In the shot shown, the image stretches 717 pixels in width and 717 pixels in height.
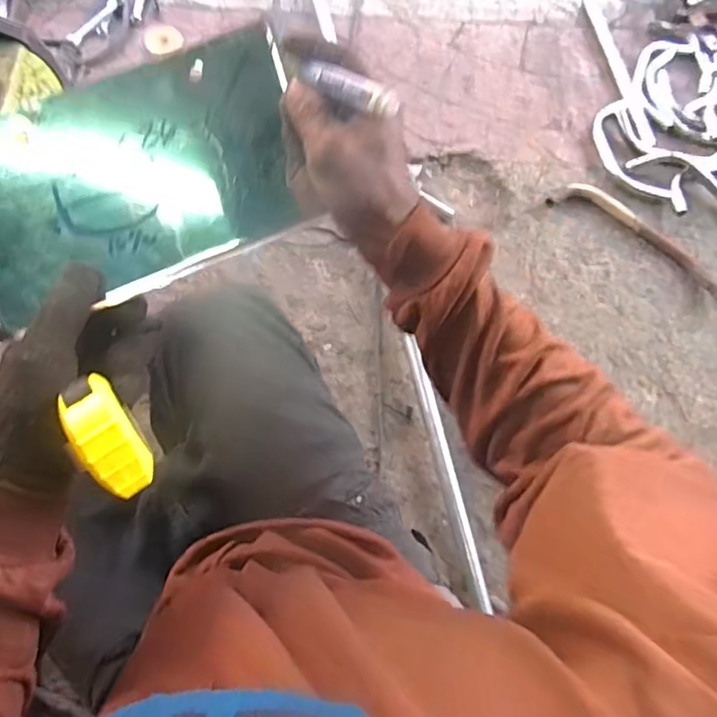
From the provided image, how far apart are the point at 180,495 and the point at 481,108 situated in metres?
0.94

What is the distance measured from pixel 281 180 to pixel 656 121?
1043mm

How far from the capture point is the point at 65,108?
31.6 centimetres

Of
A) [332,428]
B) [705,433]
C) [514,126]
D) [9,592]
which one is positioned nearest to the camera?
[9,592]

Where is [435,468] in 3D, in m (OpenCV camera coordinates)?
(0.105, 0.156, 0.909)

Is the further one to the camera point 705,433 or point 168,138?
point 705,433

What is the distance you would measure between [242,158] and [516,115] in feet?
3.01

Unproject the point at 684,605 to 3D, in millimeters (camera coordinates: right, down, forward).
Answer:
(110, 83, 232)

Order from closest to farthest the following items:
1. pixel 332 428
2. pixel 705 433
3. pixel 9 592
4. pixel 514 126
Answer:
pixel 9 592
pixel 332 428
pixel 705 433
pixel 514 126

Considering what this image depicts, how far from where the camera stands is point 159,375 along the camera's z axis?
53.9 centimetres

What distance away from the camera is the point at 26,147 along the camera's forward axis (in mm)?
311

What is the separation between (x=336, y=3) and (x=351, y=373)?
77.3cm

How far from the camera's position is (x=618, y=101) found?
1.15m

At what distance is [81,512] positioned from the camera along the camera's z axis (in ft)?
1.80

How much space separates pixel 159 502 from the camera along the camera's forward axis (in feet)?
1.77

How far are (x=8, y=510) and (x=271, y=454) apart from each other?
9.14 inches

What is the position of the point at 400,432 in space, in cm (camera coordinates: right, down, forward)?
(5.3, 10.5, 91.1)

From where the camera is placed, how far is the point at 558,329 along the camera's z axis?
3.287 feet

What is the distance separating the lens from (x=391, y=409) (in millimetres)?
916

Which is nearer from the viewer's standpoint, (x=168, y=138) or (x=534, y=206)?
(x=168, y=138)

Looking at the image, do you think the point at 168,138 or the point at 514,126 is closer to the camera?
the point at 168,138

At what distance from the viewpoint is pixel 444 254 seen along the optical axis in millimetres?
348

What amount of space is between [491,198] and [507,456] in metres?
0.77
